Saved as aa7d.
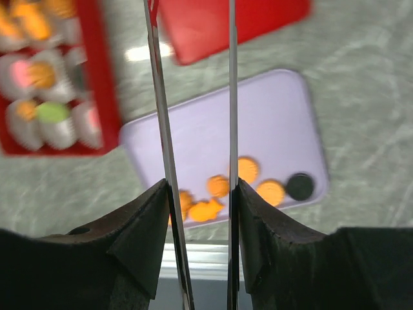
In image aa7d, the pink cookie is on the left.
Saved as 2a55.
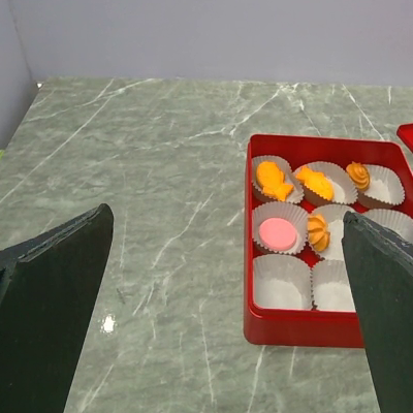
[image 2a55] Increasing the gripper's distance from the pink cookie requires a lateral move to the left.
